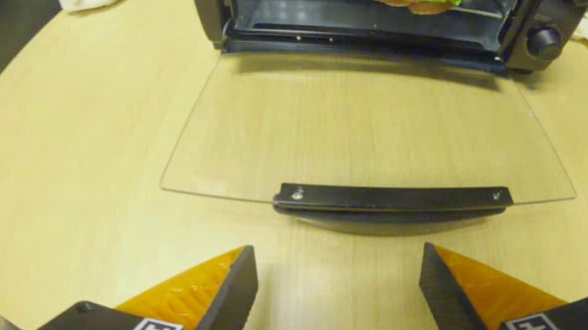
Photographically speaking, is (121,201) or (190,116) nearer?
(121,201)

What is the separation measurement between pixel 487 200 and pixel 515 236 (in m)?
0.05

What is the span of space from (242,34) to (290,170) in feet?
0.49

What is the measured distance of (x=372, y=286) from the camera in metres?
0.17

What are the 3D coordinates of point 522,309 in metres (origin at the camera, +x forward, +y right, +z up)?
(0.078, 0.070, -0.058)

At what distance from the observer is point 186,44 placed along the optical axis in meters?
0.31

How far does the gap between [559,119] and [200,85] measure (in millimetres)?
351

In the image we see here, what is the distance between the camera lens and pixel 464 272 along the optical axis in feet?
0.37

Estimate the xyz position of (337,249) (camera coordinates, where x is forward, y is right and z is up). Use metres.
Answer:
(0.189, 0.025, -0.059)

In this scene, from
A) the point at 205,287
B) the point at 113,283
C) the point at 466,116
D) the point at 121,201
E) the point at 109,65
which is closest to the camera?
the point at 205,287

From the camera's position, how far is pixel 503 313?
7.9cm

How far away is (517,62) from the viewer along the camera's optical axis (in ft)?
0.81

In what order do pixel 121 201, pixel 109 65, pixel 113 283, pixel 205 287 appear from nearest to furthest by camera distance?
pixel 205 287 → pixel 113 283 → pixel 121 201 → pixel 109 65

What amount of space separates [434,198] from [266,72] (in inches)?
7.60

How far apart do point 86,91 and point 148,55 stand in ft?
0.26

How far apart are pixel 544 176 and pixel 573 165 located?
0.05 metres

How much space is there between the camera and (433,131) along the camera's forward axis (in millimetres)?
239

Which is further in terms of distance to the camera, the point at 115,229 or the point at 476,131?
the point at 476,131

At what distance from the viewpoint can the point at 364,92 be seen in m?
0.27

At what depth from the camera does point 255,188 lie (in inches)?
8.33

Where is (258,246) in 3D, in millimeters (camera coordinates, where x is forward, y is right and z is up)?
(191, -23, -57)

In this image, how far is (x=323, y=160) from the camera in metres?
0.22

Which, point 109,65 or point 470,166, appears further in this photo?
point 109,65
